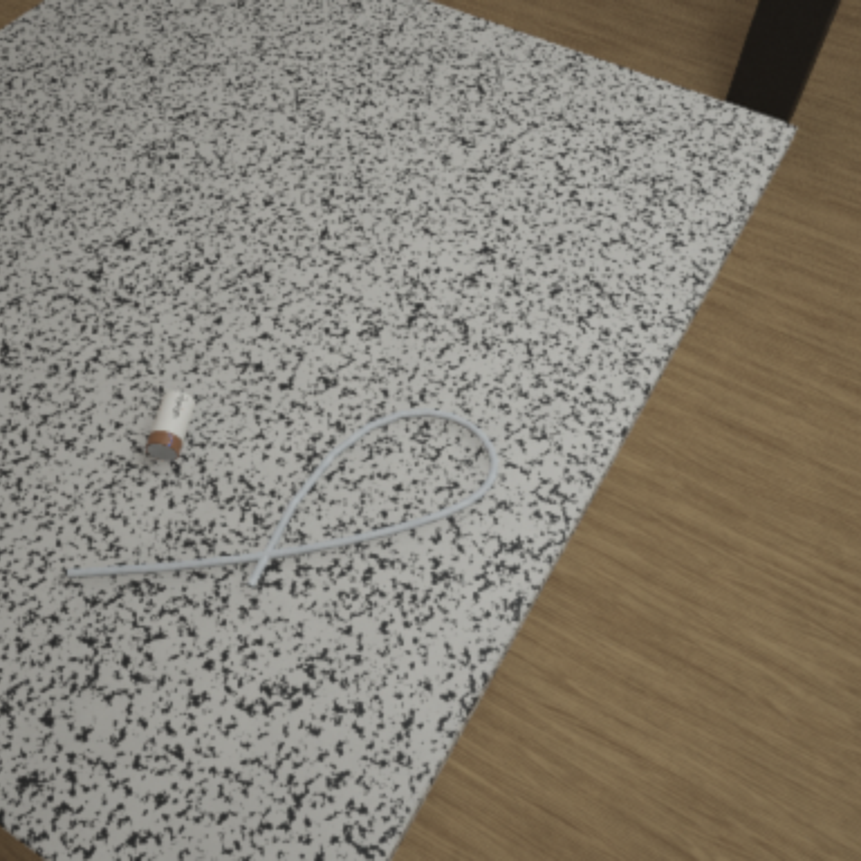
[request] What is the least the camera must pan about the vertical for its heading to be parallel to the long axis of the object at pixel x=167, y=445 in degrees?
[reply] 5
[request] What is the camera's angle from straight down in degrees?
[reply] 34
